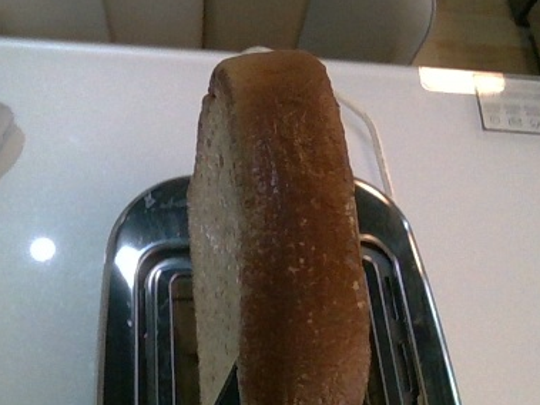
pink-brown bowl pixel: No pink-brown bowl visible
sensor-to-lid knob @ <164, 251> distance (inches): Not found
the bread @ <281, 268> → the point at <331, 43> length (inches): 26.6
